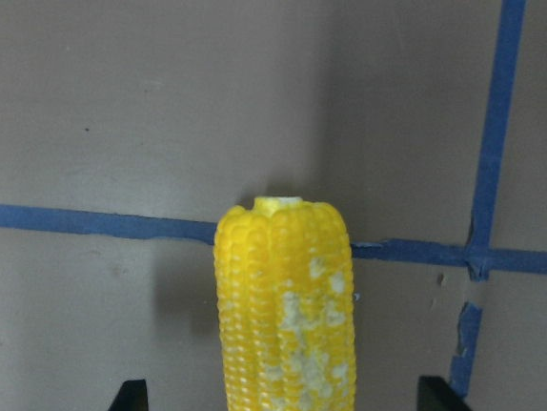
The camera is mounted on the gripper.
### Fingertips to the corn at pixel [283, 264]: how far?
About 1.9 inches.

